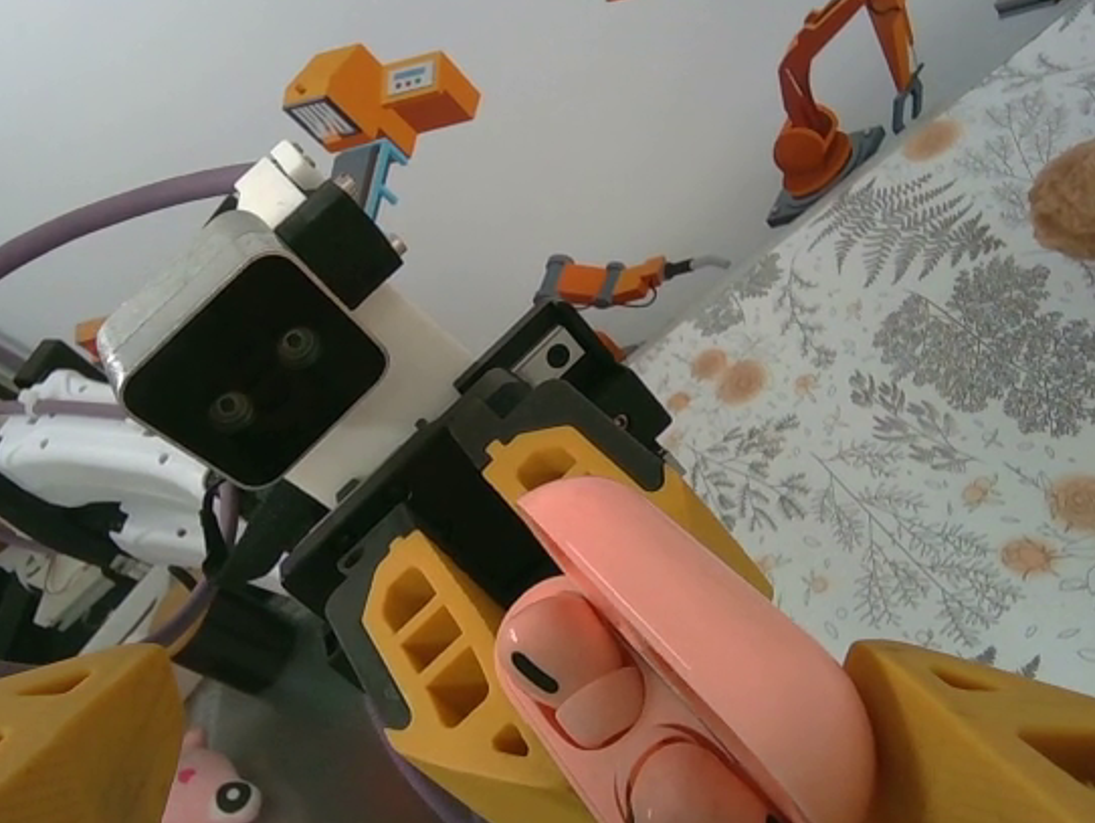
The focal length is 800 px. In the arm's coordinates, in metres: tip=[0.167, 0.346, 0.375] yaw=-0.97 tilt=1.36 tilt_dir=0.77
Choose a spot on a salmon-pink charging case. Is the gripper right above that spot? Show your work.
Salmon-pink charging case: pixel (740, 682)
Where the gripper would land: (615, 747)
Error right in the picture ~ 0.025 m
Error up in the picture ~ -0.005 m, ignoring height (the point only appears above the landing spot because of the viewpoint)
Picture right, in the arm's axes = (cos(yaw), sin(yaw)) = (cos(-0.97), sin(-0.97)) = (0.565, -0.825)
Picture up, in the arm's axes = (-sin(yaw), cos(yaw)) = (0.825, 0.565)
Move = error right * picture right + error up * picture up = 0.025 * (0.565, -0.825) + (-0.005) * (0.825, 0.565) = (0.010, -0.023) m
New position = tip + move = (0.167, 0.346) + (0.010, -0.023) = (0.177, 0.323) m
Length of the move = sqrt(0.010**2 + (-0.023)**2) = 0.025 m
Lined up (within 0.02 m)? 0.025 >= 0.02, so no
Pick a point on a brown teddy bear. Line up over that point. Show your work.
Brown teddy bear: pixel (1091, 193)
Where the gripper would land: (615, 747)
Error right in the picture ~ 0.159 m
Error up in the picture ~ 0.297 m
Picture right, in the arm's axes = (cos(yaw), sin(yaw)) = (cos(-0.97), sin(-0.97)) = (0.565, -0.825)
Picture up, in the arm's axes = (-sin(yaw), cos(yaw)) = (0.825, 0.565)
Move = error right * picture right + error up * picture up = 0.159 * (0.565, -0.825) + 0.297 * (0.825, 0.565) = (0.335, 0.037) m
New position = tip + move = (0.167, 0.346) + (0.335, 0.037) = (0.502, 0.383) m
Length of the move = sqrt(0.335**2 + 0.037**2) = 0.337 m
Already lined up (within 0.02 m)? 0.337 >= 0.02, so no
